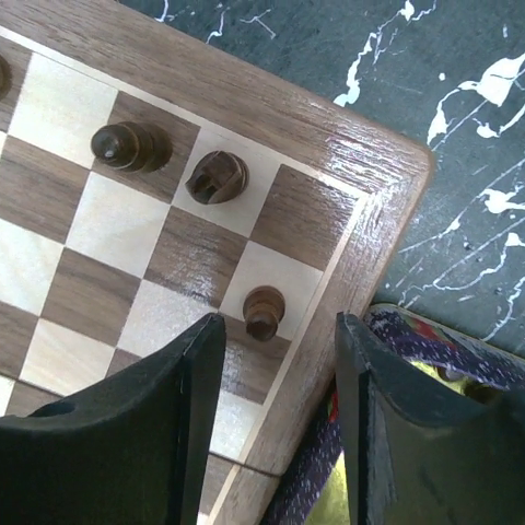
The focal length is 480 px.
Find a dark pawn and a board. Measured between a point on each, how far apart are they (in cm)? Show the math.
Dark pawn: at (131, 147), depth ≈ 13.2 cm
Board: at (32, 261), depth ≈ 17.4 cm
Offset in the image plane ≈ 6.1 cm
Depth offset = 17.4 − 13.2 = 4.2 cm
Distance = √(offset in the image plane² + depth offset²) = √(6.1² + 4.2²) = 7.4 cm
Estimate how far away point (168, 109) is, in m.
0.165
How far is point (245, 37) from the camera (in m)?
0.183
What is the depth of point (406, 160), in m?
0.170
